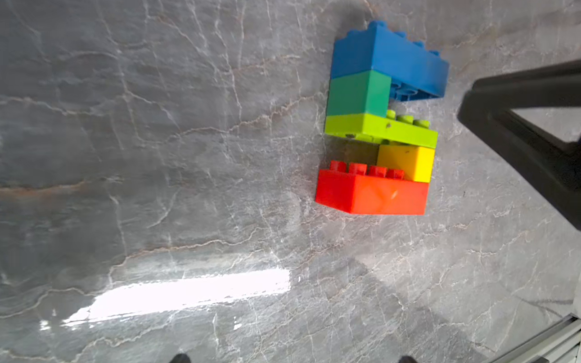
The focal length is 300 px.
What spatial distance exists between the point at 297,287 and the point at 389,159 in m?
0.09

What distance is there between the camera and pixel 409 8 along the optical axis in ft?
0.66

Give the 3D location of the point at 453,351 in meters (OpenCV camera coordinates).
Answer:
(0.171, 0.167, 0.305)

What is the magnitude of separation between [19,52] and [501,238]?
40.4cm

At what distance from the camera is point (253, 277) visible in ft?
0.53

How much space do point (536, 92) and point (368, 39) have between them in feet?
0.26

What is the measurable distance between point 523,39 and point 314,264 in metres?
0.28

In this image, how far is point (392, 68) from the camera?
0.531ft

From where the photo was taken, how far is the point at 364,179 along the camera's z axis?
0.16m

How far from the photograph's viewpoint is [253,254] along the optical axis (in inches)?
6.31

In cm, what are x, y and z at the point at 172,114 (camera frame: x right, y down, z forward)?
(-5.0, -2.6, 13.1)

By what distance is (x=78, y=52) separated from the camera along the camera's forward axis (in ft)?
0.36

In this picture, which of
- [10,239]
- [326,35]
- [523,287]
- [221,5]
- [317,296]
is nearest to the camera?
[10,239]

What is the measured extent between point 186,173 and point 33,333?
0.266 ft

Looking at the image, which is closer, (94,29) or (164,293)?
(94,29)

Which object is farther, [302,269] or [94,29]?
[302,269]

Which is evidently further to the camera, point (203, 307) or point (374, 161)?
point (374, 161)

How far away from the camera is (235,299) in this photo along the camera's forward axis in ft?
0.52

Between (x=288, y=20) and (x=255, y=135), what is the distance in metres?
0.06

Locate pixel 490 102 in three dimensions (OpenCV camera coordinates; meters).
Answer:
(0.101, -0.037, 0.156)

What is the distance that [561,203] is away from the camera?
142 millimetres

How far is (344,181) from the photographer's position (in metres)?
0.16

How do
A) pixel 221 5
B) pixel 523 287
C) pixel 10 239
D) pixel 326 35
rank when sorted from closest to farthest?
pixel 10 239, pixel 221 5, pixel 326 35, pixel 523 287
